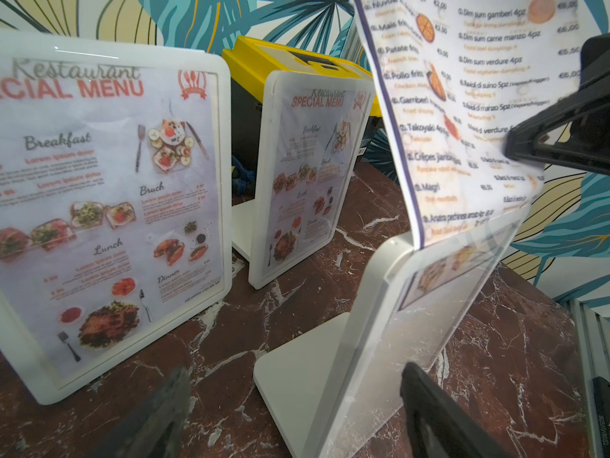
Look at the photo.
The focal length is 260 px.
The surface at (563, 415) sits 35.2 centimeters from the camera.
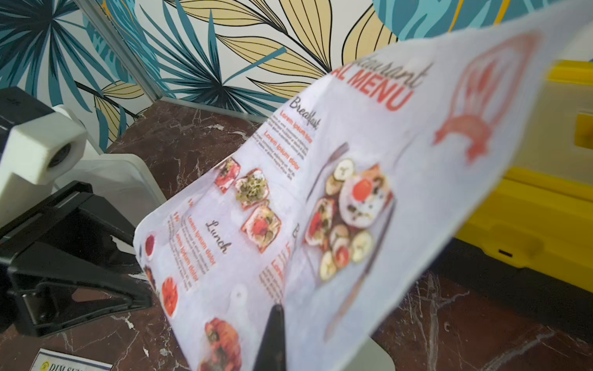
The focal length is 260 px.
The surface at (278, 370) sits 6.8 centimeters from the camera.
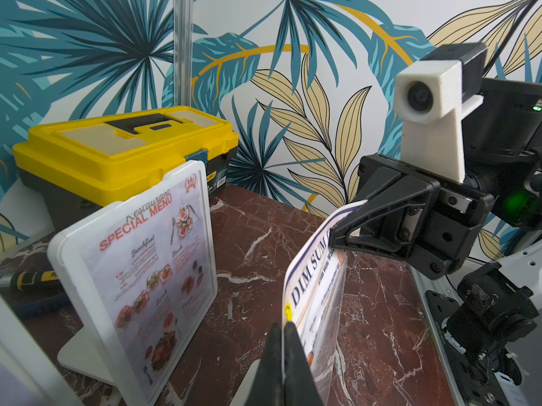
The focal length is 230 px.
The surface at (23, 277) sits 32.2 centimeters from the camera.
